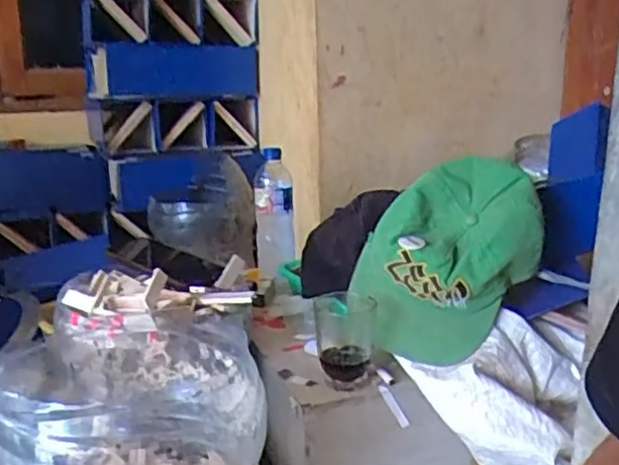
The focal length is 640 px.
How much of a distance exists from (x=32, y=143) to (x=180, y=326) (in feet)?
3.57

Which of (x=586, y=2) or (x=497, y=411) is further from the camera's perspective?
(x=586, y=2)

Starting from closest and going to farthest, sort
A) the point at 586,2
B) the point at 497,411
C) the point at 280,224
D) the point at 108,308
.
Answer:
the point at 497,411 → the point at 108,308 → the point at 280,224 → the point at 586,2

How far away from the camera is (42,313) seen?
115.1 cm

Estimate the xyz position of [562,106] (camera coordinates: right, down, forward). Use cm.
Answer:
(57.2, -28.4, 145.0)

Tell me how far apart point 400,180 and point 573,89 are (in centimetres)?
43.6

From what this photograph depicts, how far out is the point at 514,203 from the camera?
75.2 centimetres

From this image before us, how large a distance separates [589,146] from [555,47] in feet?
1.19

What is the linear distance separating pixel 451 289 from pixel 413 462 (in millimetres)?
219

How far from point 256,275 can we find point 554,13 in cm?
89.0

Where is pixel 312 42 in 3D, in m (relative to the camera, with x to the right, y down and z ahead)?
(0.007, -0.419, 1.422)

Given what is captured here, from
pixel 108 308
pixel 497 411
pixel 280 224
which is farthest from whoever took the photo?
pixel 280 224

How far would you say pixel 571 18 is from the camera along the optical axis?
139.9cm

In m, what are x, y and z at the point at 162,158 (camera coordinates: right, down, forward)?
(-0.318, -0.160, 1.387)

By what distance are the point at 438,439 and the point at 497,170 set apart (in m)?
0.33

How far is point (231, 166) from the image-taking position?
54.65 inches

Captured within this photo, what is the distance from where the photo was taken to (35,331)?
44.22 inches

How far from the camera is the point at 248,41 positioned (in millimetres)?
1606

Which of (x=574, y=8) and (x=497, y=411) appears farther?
(x=574, y=8)

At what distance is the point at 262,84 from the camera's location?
1.82 m

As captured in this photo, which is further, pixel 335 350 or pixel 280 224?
pixel 280 224

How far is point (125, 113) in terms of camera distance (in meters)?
1.45

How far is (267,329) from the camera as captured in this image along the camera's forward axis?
893 mm
